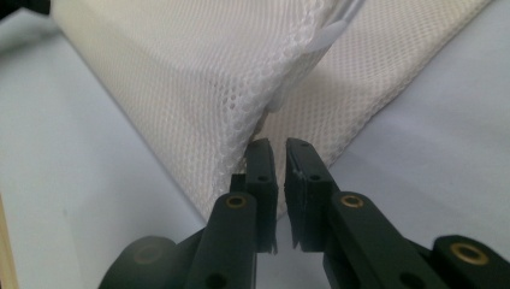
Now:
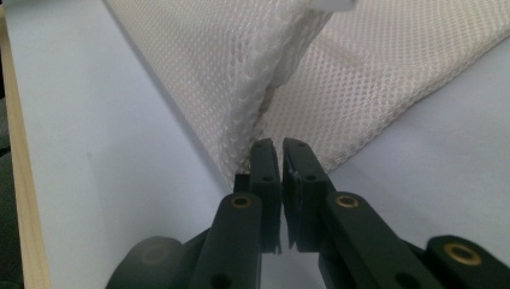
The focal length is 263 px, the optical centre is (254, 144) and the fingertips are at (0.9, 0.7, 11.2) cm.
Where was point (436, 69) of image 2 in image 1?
[386, 82]
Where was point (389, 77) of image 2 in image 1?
[342, 96]
